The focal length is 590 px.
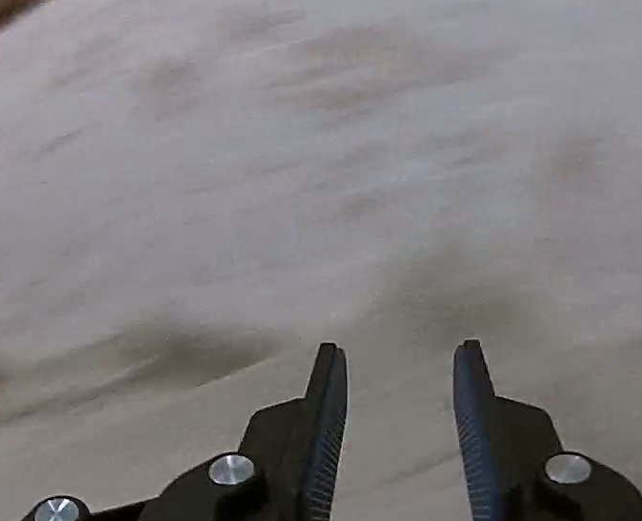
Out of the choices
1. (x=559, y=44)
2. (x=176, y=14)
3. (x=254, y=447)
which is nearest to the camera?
(x=254, y=447)

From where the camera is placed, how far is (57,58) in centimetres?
56.3

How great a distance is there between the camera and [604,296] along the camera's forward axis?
21.4 cm

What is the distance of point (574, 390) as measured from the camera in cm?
20.1

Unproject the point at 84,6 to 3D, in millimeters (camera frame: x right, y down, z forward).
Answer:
(-295, -296, 623)

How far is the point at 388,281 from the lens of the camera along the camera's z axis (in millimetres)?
261

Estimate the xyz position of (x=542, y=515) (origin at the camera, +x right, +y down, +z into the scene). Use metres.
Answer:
(0.031, 0.038, 0.076)

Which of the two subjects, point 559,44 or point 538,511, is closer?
point 538,511

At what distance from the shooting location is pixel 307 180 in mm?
315

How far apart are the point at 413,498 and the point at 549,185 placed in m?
0.150

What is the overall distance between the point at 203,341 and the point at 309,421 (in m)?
0.193

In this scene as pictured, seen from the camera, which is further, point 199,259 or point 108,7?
point 108,7

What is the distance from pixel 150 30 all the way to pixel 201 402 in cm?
37.9

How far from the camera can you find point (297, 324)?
268 mm

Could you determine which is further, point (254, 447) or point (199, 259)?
point (199, 259)

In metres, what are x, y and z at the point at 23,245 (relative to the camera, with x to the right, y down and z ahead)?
(-0.224, -0.007, 0.402)

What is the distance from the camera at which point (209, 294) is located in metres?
0.299

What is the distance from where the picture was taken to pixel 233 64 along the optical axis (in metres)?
0.410

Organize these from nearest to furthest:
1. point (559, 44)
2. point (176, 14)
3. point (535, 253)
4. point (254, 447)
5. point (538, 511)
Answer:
point (538, 511), point (254, 447), point (535, 253), point (559, 44), point (176, 14)

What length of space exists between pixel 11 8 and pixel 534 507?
925 millimetres

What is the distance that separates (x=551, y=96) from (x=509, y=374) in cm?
15.2

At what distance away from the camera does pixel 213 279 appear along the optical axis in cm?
30.4

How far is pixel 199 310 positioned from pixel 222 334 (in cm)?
2.2
